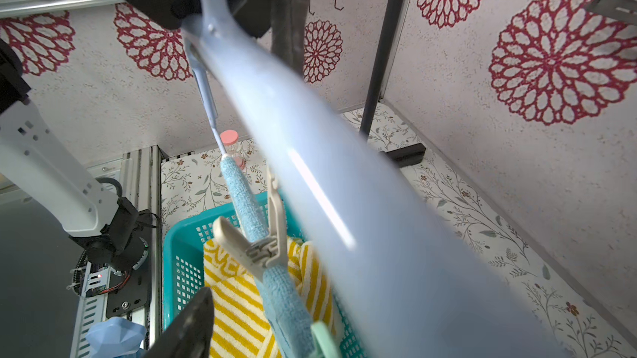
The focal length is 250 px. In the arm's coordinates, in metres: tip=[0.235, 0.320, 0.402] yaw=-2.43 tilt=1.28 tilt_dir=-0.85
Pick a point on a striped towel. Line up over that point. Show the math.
Striped towel: at (243, 346)
Going straight down, the gripper lands at: (293, 303)
Offset right in the image ≈ -0.077 m
Offset up in the image ≈ 0.055 m (as if seen from straight overhead; perspective puts the point's pixel below the landing spot)
Image right, in the arm's axes = (cos(yaw), sin(yaw)) = (cos(-2.43), sin(-2.43)) = (-0.757, -0.653)
Image up, in the arm's axes = (-sin(yaw), cos(yaw)) = (0.653, -0.757)
Move = offset right × image right + offset up × image up = -0.077 × (-0.757, -0.653) + 0.055 × (0.653, -0.757) = (0.094, 0.009) m
Goal = tip + move = (0.235, 0.320) + (0.094, 0.009) = (0.329, 0.329) m
Distance to move = √(0.094² + 0.009²) = 0.094 m
Lined up before moving (within 0.02 m)? 0.094 ≥ 0.02, so no
